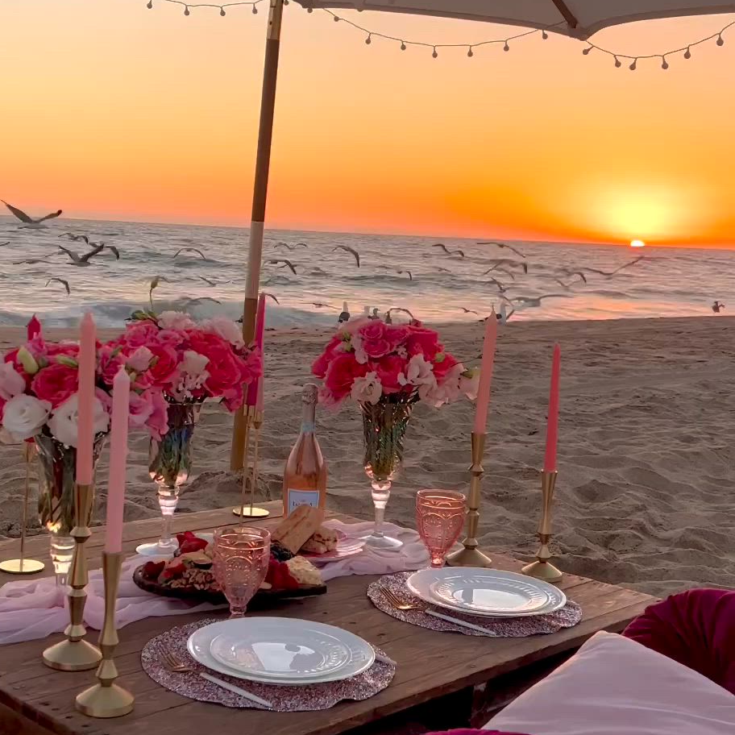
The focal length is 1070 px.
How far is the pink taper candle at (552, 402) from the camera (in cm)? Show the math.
Opposite edges: (555, 347), (549, 473)
Real size ~ 27.4 cm
Size in pixels = sqrt((555 - 549)**2 + (473 - 347)**2) = 126 px
Distance = focal length * real size / size in pixels = 1070 * 27.4 / 126 = 232.7 cm
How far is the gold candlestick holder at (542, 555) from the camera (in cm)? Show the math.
Opposite edges: (542, 471), (542, 581)
Real size ~ 25.1 cm
Size in pixels = 581 - 471 = 110 px
Distance = focal length * real size / size in pixels = 1070 * 25.1 / 110 = 244.2 cm
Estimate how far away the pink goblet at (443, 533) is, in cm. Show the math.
Opposite edges: (439, 490), (439, 567)
Real size ~ 16.9 cm
Size in pixels = 567 - 490 = 77 px
Distance = focal length * real size / size in pixels = 1070 * 16.9 / 77 = 234.8 cm
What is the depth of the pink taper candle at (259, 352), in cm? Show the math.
Opposite edges: (261, 294), (259, 413)
Real size ~ 28.4 cm
Size in pixels = sqrt((261 - 259)**2 + (413 - 294)**2) = 119 px
Distance = focal length * real size / size in pixels = 1070 * 28.4 / 119 = 255.4 cm
